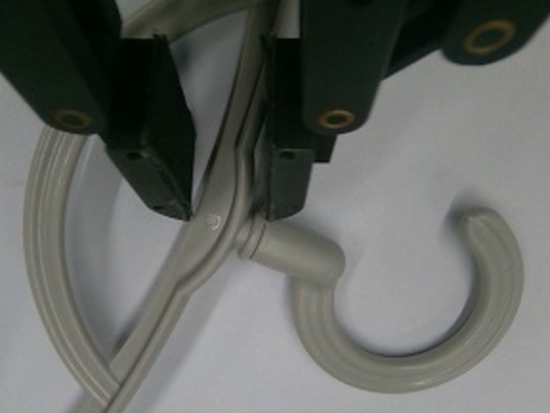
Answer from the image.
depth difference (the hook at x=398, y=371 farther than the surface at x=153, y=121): 0.053 m
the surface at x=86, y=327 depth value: 0.103 m
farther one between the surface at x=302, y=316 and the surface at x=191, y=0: The surface at x=302, y=316
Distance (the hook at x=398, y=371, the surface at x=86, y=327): 0.088 m
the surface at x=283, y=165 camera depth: 0.072 m
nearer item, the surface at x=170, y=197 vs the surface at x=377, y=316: The surface at x=170, y=197
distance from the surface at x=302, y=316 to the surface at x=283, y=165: 0.053 m
